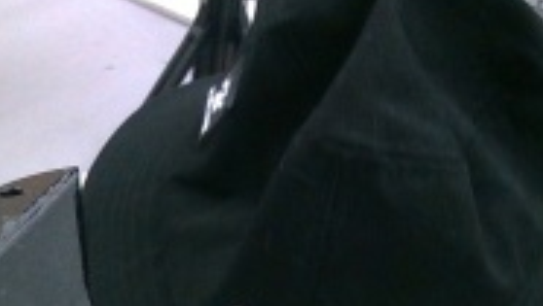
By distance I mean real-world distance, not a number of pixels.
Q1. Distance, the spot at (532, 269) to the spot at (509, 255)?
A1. Close to 1.9 cm.

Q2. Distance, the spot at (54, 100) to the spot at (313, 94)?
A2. Close to 150.5 cm.

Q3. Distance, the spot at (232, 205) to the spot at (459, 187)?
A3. Close to 9.6 cm.

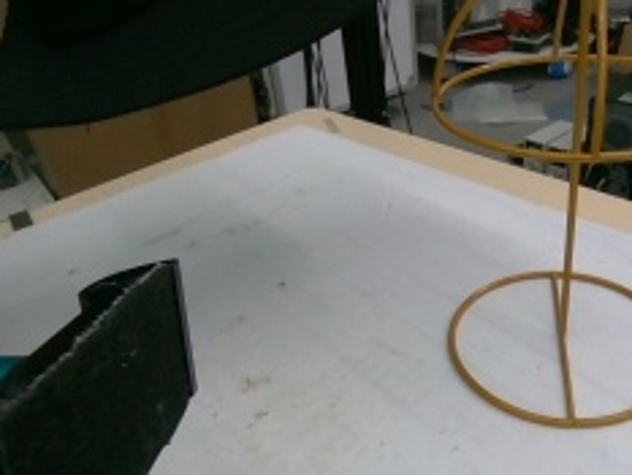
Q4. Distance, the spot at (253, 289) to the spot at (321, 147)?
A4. Close to 30.0 cm.

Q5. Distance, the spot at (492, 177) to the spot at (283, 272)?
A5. Close to 26.0 cm.

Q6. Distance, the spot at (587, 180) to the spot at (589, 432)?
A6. Close to 150.1 cm.

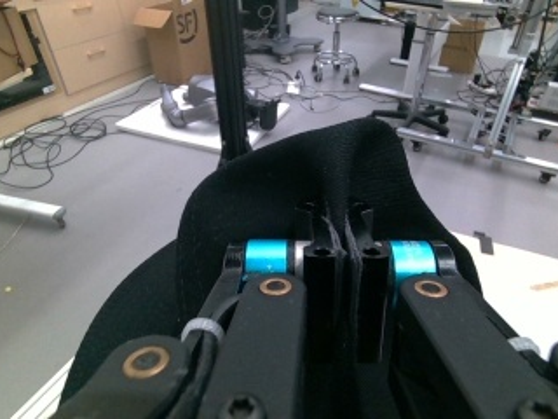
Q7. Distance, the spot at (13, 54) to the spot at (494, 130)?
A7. Close to 208.2 cm.

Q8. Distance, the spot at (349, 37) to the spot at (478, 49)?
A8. Close to 137.7 cm.

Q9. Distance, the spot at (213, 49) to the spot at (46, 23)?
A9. Close to 160.5 cm.

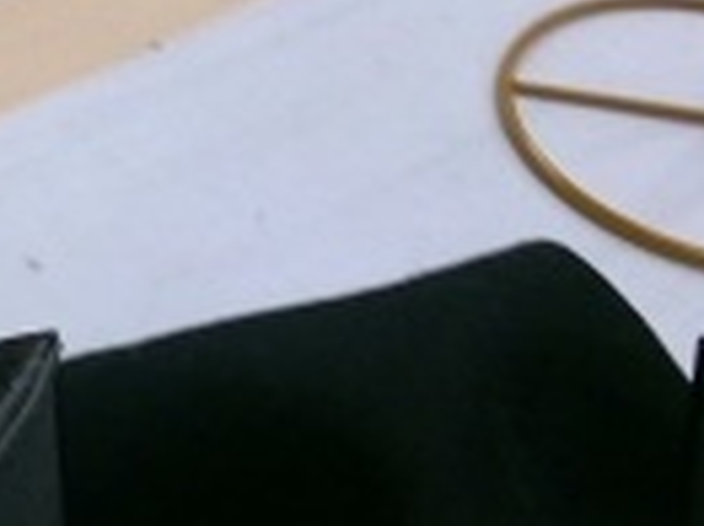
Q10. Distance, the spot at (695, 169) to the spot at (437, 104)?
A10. Close to 8.9 cm.

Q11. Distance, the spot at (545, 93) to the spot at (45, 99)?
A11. Close to 17.4 cm.

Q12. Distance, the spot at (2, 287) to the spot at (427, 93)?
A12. Close to 16.9 cm.

